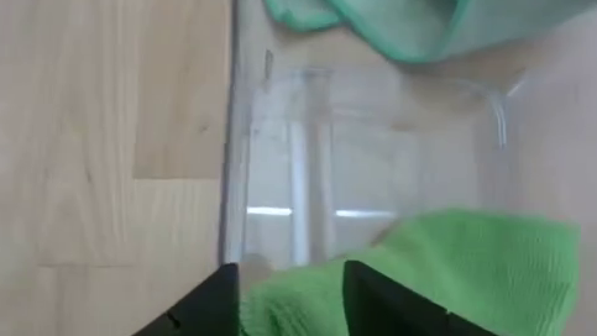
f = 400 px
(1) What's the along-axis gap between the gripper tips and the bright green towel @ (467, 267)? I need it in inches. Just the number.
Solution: 2.8
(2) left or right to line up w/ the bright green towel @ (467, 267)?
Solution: right
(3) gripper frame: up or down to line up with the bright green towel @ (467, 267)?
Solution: down
